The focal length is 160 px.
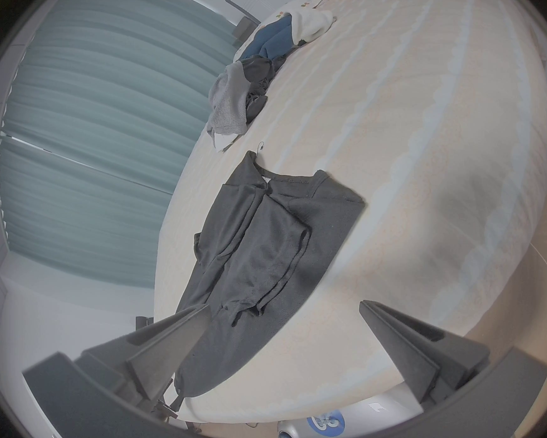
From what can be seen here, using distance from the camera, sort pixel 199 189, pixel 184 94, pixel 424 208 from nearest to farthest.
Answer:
pixel 424 208
pixel 199 189
pixel 184 94

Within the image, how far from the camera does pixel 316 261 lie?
0.133 m

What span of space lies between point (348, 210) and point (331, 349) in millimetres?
111

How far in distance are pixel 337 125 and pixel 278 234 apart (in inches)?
5.46

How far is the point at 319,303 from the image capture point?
121 millimetres

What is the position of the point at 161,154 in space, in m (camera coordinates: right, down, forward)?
(-1.063, -0.606, 1.320)

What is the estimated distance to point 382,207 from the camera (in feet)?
0.349

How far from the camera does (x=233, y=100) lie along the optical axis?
0.313 metres

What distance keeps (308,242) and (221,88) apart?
0.423 metres

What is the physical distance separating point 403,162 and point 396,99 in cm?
7.5

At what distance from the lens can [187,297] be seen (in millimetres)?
335

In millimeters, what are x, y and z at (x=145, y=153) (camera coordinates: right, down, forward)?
(-1193, -613, 1242)

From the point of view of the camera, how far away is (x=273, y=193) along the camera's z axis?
0.208 m

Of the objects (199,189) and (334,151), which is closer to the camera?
(334,151)

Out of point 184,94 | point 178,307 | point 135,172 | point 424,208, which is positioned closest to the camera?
point 424,208

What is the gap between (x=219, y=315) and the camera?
22.5cm

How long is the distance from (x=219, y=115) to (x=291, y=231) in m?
0.328

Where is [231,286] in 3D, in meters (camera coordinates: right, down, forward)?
(-0.058, 0.092, 0.213)

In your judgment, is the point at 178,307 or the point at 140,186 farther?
the point at 140,186

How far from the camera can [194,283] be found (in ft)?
1.075

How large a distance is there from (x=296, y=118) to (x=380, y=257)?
221mm

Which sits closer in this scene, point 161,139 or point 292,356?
point 292,356

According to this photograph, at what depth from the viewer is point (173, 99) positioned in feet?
3.605
